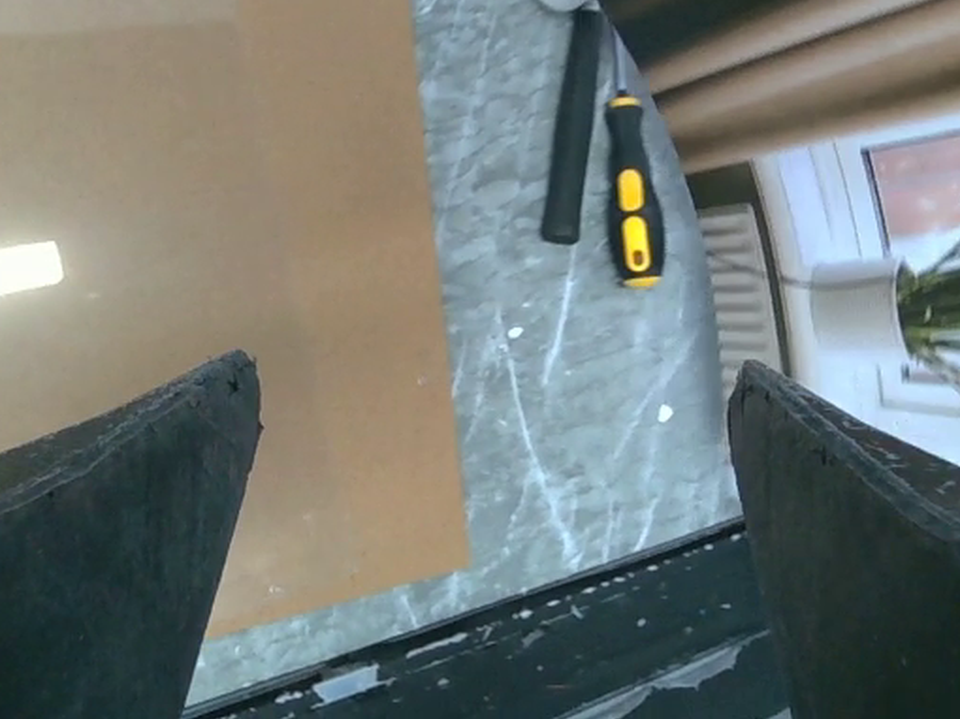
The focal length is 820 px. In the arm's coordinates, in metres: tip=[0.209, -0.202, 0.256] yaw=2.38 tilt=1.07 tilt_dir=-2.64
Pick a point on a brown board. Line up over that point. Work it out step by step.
Brown board: pixel (78, 125)
Going straight down, the gripper lands at: (244, 361)
Gap right in the picture ≈ -0.071 m
Gap up in the picture ≈ 0.096 m
Picture right, in the arm's axes = (cos(yaw), sin(yaw)) = (cos(2.38), sin(2.38)) = (-0.724, 0.690)
Picture up, in the arm's axes = (-sin(yaw), cos(yaw)) = (-0.690, -0.724)
Move = gap right × picture right + gap up × picture up = -0.071 × (-0.724, 0.690) + 0.096 × (-0.690, -0.724) = (-0.015, -0.118) m
New position = tip + move = (0.209, -0.202) + (-0.015, -0.118) = (0.194, -0.320) m
Length of the move = √((-0.015)² + (-0.118)²) = 0.119 m
Already lined up (within 0.02 m)? 0.119 ≥ 0.02, so no
